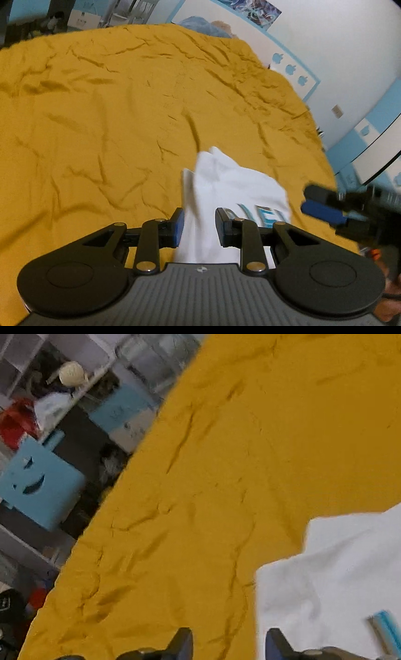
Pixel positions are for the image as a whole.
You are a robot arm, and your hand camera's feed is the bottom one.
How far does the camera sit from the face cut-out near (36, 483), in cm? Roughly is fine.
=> Approximately 170 centimeters
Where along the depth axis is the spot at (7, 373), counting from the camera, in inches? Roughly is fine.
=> Approximately 86 inches
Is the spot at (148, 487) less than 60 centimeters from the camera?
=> No
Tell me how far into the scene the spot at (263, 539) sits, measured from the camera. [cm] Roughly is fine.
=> Approximately 40 centimeters
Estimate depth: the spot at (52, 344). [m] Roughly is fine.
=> Approximately 2.13 meters
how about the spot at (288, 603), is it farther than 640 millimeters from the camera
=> No
